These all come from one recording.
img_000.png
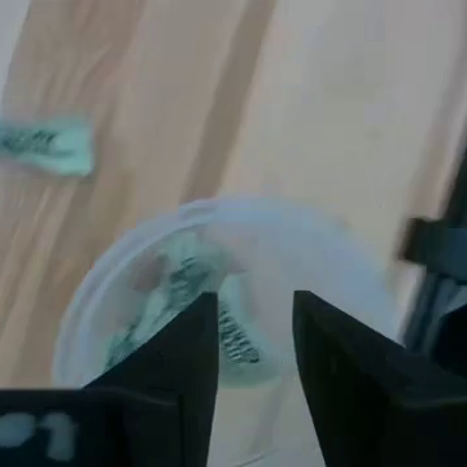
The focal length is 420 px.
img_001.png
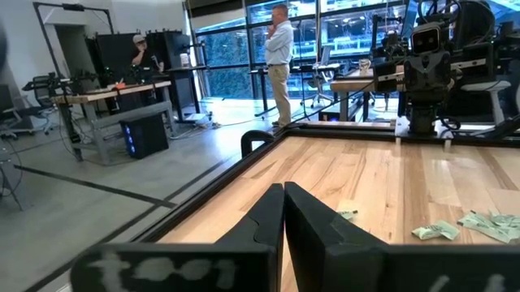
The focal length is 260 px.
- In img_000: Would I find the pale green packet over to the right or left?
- Left
